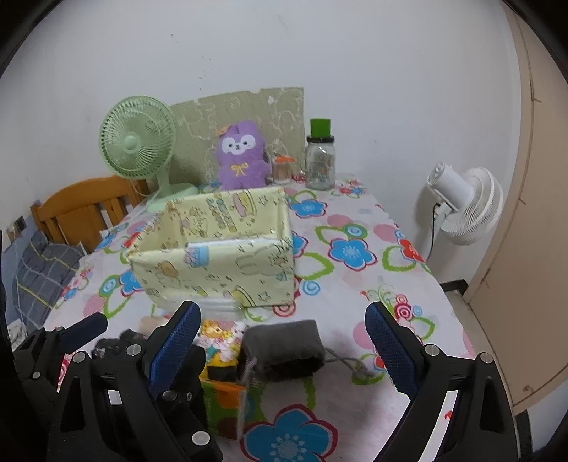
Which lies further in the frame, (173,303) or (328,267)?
(328,267)

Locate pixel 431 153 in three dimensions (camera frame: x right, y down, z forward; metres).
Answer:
(0.540, -0.324, 0.606)

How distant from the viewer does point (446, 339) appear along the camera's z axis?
193mm

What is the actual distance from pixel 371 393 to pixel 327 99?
67.8 centimetres

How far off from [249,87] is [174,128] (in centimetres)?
25.8

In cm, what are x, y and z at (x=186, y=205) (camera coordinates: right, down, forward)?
(-15.7, -6.3, 33.2)

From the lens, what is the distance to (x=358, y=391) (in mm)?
168

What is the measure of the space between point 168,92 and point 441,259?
137.2 centimetres

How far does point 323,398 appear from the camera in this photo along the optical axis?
16.8cm

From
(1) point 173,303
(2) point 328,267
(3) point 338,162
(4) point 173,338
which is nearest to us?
(4) point 173,338

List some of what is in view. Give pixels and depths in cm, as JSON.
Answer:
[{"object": "yellow fabric box", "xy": [220, 259], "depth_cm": 21.1}, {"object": "white fan", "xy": [462, 206], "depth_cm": 51.1}, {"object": "yellow cartoon tissue pack", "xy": [220, 338], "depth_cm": 20.7}, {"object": "green-and-orange tissue pack", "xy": [224, 409], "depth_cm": 13.5}, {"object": "grey drawstring pouch", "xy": [284, 350], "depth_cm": 17.7}]

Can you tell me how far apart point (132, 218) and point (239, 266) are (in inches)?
19.33

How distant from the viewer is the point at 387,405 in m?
0.15

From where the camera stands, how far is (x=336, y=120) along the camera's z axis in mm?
569

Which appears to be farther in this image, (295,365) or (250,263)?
(250,263)

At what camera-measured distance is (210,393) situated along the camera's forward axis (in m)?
0.14

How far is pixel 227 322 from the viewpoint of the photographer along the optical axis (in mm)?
221

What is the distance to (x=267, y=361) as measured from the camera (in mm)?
170
